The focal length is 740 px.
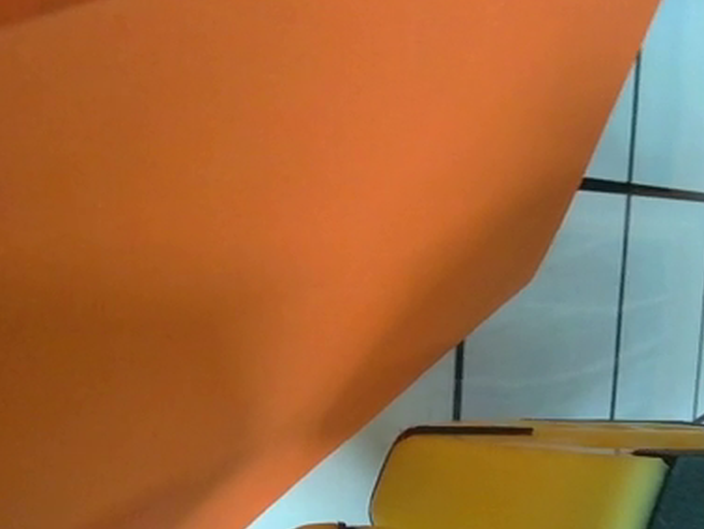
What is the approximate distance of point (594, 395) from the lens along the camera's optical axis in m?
0.238

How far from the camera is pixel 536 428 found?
129 mm

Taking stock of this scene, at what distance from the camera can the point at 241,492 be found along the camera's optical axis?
0.119m

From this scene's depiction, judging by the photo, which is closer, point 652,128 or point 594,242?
point 594,242

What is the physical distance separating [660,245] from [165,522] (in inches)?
8.76

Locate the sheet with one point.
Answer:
[154, 215]

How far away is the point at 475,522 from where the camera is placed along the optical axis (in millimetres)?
103

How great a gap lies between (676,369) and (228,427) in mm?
245

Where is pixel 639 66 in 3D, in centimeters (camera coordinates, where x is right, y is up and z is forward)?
(9.3, 6.4, 24.3)

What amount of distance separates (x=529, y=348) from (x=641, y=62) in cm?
10.9

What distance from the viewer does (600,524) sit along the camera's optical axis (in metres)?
0.094

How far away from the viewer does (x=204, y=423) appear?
10.5 centimetres

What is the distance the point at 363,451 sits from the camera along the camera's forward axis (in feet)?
0.486

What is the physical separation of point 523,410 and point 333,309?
0.329 feet

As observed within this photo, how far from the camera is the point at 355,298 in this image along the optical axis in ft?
0.401

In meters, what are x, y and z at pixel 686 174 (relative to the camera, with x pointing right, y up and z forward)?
(0.130, 0.035, 0.290)

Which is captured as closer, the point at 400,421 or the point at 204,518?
the point at 204,518

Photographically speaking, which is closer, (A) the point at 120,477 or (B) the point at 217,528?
(A) the point at 120,477
